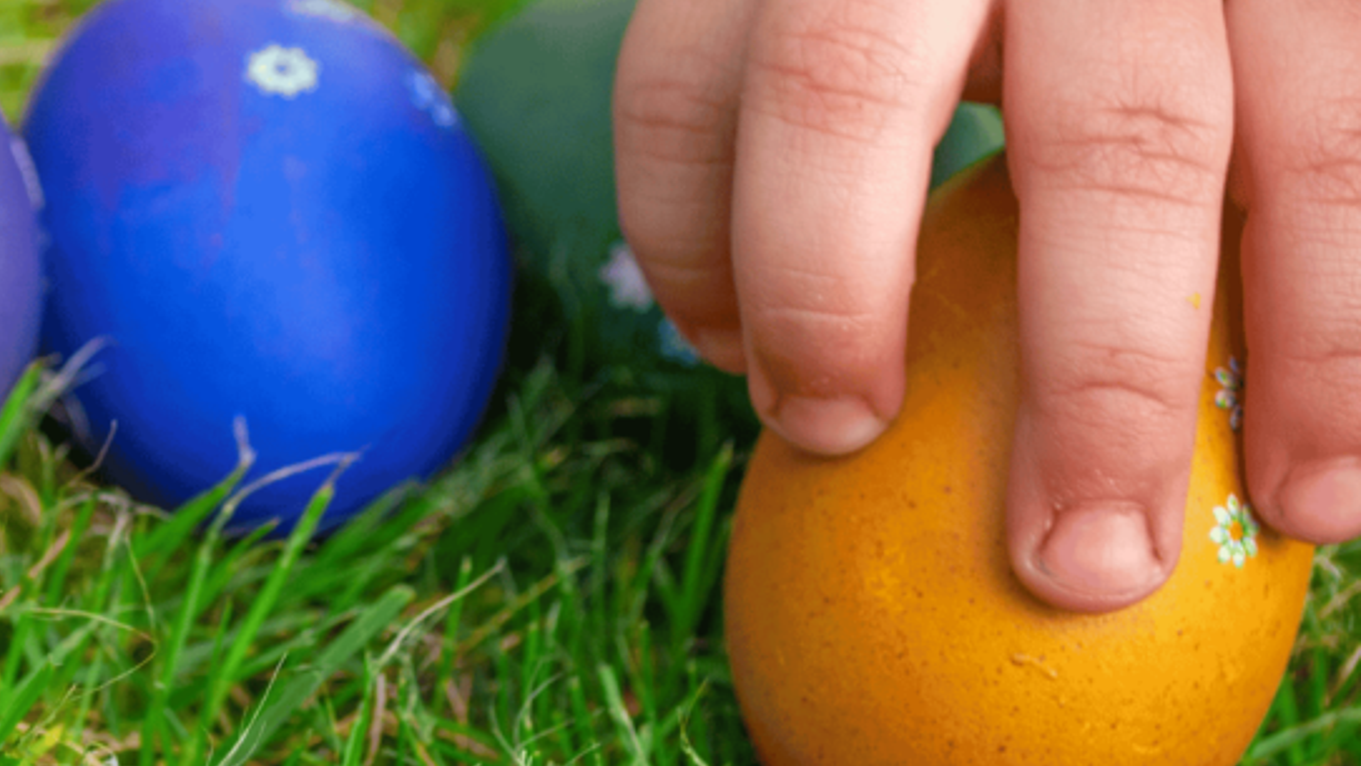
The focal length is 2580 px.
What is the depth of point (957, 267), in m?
0.20
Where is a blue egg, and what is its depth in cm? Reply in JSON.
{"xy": [262, 242], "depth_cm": 22.7}
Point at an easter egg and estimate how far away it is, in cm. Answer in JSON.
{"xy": [957, 629], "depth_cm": 19.4}
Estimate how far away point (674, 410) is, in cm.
24.2
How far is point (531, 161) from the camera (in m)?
0.25
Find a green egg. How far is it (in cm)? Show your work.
Pixel: (576, 156)
Endpoints: (455, 96), (937, 182)
Size in pixels = sqrt((937 - 455)**2 + (182 - 96)**2) = 490 px
Actual size ~ 4.7 cm
Distance from the camera = focal length * actual size / size in pixels = 2580 * 4.7 / 490 = 24.7 cm
